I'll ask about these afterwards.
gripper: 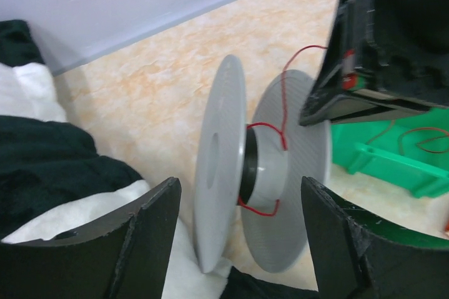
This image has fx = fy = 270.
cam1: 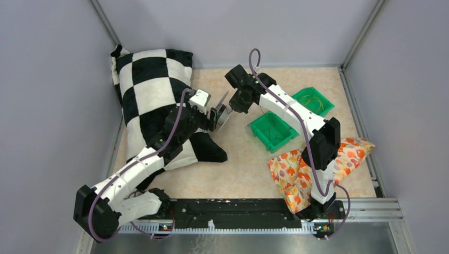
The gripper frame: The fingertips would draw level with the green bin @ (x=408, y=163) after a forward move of ten centimetres.
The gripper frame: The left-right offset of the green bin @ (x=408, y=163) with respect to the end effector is nineteen centimetres to the right.
